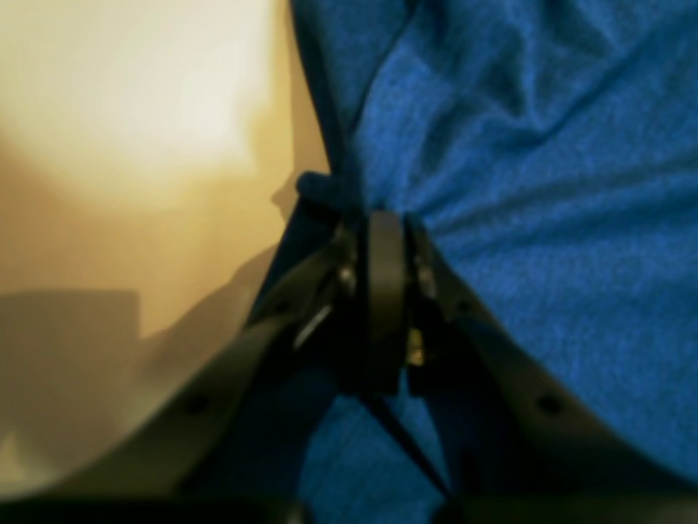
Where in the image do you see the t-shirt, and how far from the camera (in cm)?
(615, 212), 13.5 cm

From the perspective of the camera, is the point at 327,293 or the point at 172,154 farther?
the point at 172,154

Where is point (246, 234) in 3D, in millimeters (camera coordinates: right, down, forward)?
(-33, -9, 145)

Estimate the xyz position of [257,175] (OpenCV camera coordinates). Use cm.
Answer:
(-3.0, -2.9, 14.6)

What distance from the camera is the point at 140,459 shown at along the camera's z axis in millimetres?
56

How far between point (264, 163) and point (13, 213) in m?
0.078

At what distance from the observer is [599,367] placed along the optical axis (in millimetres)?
135

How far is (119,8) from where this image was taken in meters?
0.147

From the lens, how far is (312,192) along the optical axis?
0.135 m

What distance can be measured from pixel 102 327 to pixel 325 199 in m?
0.081

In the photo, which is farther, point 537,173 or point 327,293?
point 537,173

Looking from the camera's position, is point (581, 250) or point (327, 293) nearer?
point (327, 293)

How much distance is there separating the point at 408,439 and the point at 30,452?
0.114 metres

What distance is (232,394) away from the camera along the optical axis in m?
0.065

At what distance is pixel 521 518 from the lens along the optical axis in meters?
0.041

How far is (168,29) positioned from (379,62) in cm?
7.1

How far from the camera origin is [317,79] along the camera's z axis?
0.146 m

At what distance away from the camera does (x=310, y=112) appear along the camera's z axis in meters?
0.148
